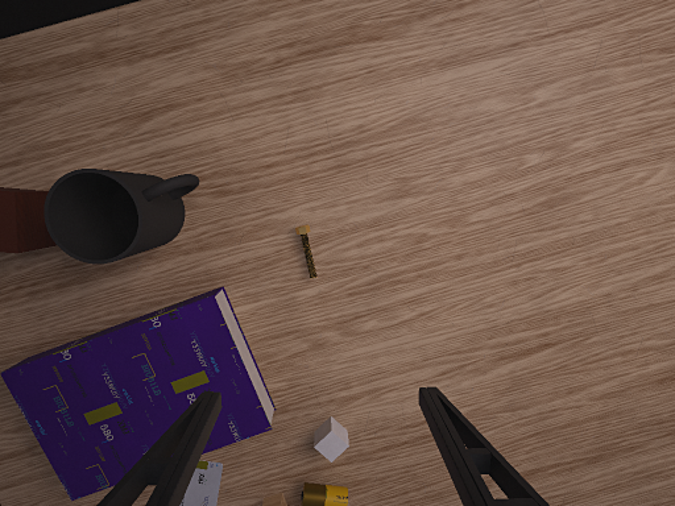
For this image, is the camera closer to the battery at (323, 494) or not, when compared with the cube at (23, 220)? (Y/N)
N.

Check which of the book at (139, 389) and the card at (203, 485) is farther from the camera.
card

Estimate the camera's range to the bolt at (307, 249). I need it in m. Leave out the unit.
0.38

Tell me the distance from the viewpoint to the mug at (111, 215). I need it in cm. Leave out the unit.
37

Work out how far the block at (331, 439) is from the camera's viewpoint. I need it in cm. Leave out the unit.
39

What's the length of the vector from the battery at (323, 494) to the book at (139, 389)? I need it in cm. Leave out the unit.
23

